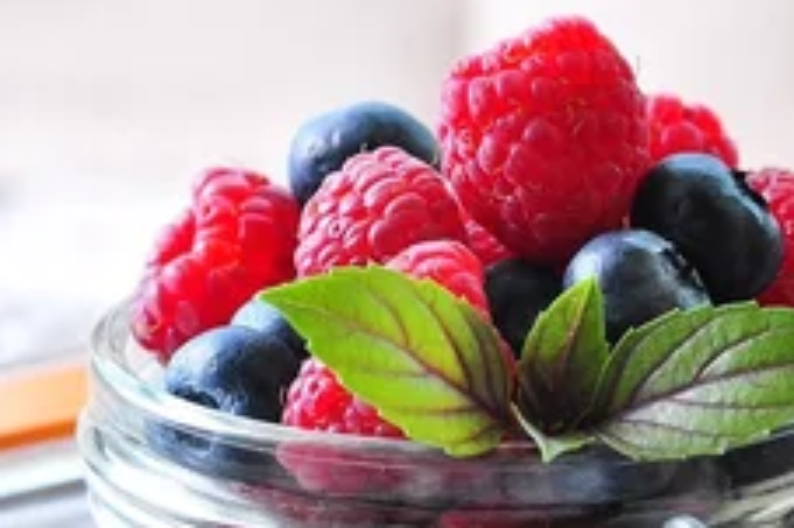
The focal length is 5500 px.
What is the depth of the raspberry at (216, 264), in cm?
59.8
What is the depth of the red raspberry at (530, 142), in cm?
58.6
